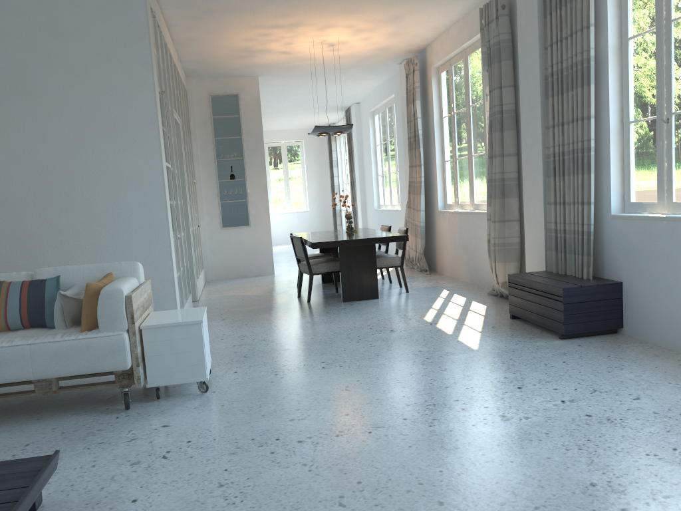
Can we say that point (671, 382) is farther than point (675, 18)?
No

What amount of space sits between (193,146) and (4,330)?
5.97 m

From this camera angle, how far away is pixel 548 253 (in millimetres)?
5295

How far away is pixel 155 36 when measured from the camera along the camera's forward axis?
5.44m

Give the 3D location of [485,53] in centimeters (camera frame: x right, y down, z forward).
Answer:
(152, -220, 619)

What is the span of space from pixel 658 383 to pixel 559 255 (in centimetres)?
189

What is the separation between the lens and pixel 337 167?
16148 millimetres

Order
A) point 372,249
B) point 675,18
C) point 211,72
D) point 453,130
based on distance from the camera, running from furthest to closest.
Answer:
point 211,72 → point 453,130 → point 372,249 → point 675,18

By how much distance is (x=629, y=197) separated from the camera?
4.50 metres

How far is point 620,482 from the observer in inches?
91.9

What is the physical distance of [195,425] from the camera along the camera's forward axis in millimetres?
3260

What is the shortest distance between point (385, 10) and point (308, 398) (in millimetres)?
4758

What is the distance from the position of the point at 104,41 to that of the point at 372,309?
3.55m

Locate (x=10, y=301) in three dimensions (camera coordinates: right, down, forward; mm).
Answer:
(-2132, 250, 3808)

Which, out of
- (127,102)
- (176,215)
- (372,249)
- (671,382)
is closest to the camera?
(671,382)

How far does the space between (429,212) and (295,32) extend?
3252 millimetres

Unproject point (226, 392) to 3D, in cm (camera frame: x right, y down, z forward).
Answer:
(-74, 83, 381)

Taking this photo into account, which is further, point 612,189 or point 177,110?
point 177,110

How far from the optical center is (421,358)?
426 centimetres

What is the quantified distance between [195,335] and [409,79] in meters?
6.18

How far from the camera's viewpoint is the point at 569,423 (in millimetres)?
2935

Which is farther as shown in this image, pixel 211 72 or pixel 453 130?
pixel 211 72

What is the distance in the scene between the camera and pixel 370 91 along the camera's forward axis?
38.0ft
